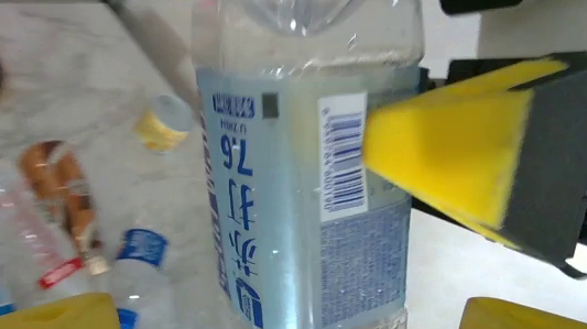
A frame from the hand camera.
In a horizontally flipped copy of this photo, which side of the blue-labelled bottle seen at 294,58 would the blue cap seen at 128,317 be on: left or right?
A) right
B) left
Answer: A)
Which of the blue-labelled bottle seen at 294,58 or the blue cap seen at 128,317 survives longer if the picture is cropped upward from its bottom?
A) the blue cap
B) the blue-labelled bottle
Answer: B)
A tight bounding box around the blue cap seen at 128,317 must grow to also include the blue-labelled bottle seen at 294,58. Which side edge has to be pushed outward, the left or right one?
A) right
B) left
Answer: A)
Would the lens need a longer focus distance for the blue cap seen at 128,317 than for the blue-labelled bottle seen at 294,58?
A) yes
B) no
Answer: A)
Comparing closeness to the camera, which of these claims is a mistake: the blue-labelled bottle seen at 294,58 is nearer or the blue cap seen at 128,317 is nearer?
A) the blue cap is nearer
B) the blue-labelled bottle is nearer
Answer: A)
